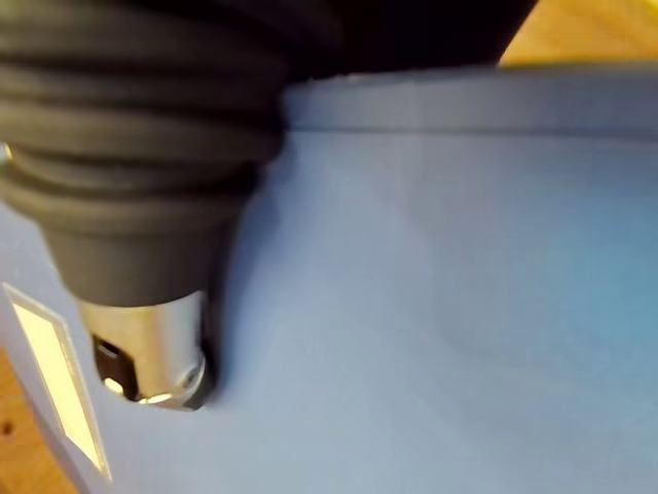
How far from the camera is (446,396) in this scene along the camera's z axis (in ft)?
0.272

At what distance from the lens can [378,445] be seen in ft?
0.330

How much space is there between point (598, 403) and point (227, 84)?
4.10 inches

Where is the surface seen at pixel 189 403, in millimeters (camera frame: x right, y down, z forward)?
(-49, 54, 116)

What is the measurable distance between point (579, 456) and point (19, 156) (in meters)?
0.145

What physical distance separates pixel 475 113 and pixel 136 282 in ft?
0.294

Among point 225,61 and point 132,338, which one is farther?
point 132,338

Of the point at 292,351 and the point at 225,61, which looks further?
the point at 292,351

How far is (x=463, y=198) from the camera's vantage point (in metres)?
0.066

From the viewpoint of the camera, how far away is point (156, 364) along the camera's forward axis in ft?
0.335

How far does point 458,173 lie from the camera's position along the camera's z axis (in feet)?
0.214

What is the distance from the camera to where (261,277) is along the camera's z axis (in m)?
0.102

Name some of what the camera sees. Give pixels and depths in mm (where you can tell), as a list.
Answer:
- white label (51, 386)
- blue folder (442, 310): 77 mm

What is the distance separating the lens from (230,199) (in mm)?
79

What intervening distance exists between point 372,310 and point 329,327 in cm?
1.6

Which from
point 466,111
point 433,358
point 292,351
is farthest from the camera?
point 292,351

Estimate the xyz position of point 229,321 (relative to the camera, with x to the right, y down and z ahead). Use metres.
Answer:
(-0.034, 0.023, 0.118)

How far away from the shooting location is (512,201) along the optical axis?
0.062 meters
